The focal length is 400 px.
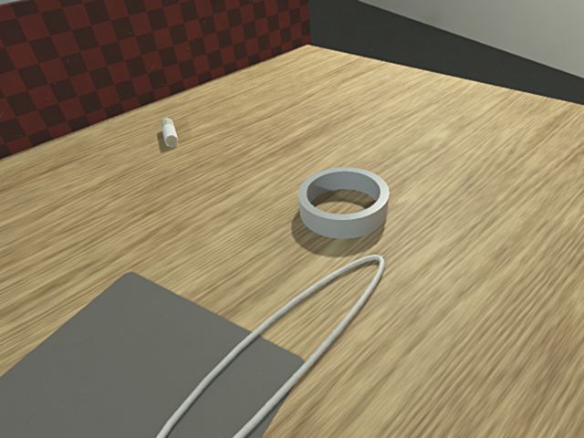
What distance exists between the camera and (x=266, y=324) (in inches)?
12.44

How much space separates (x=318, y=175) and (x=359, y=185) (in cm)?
4.9

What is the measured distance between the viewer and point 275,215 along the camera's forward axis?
43.0cm

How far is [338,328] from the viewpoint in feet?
1.00

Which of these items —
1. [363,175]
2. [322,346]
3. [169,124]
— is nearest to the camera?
[322,346]

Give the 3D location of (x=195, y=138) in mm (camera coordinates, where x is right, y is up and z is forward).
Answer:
(-143, 120, 592)

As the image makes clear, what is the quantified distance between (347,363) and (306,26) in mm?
791

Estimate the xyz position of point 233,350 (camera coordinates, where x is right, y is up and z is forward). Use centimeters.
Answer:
(-4.4, -9.9, 29.9)

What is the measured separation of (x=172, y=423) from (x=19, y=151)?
1.777 ft

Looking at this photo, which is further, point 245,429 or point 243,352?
point 243,352

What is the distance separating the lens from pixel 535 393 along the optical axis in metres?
0.26

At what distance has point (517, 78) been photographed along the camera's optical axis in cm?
247.6

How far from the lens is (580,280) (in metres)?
0.33

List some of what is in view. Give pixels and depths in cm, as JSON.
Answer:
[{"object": "battery", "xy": [169, 132], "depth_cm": 57.2}]

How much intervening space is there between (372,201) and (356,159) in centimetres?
9.0

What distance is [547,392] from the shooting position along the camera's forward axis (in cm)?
25.9

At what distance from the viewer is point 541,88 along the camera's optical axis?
2.32 metres

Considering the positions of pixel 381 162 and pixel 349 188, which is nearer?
pixel 349 188
